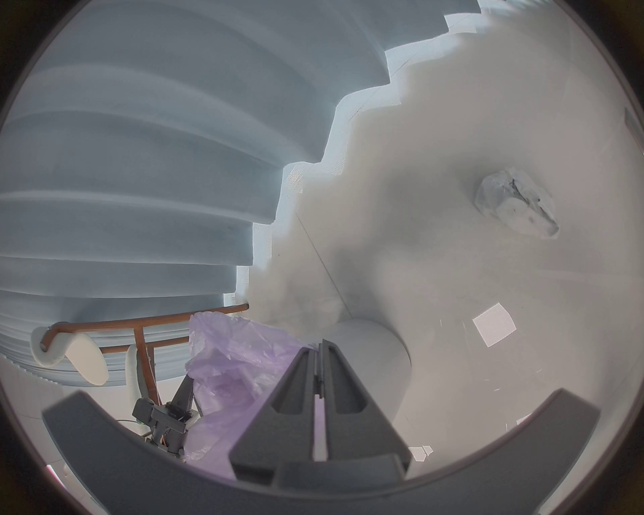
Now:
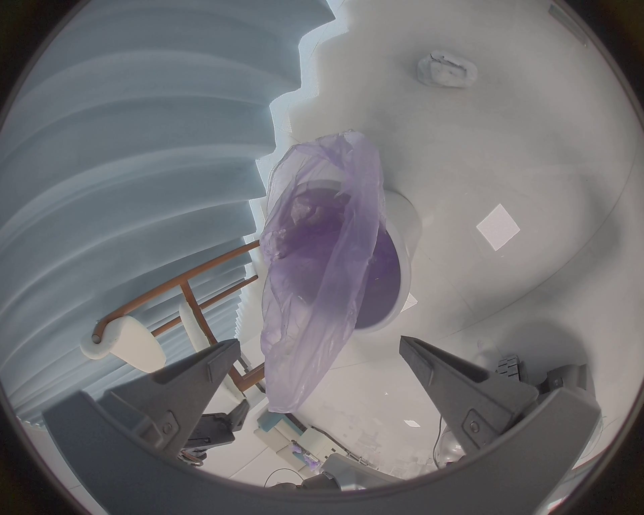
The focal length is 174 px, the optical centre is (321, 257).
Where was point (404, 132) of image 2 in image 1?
[432, 270]
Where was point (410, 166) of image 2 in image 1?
[424, 316]
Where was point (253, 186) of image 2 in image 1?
[242, 252]
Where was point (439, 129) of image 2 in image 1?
[480, 282]
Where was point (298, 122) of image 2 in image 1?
[307, 199]
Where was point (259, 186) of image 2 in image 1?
[248, 253]
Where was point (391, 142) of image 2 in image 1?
[410, 276]
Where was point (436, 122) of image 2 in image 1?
[479, 271]
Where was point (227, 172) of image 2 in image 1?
[216, 230]
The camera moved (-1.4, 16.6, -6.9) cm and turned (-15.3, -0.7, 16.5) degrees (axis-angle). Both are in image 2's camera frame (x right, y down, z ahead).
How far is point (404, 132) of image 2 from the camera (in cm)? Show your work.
Match in image 1: (432, 270)
Lens distortion: too large to triangulate
Depth ≈ 28.9 cm
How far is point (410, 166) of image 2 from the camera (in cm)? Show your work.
Match in image 1: (424, 316)
Lens distortion: too large to triangulate
Depth ≈ 31.3 cm
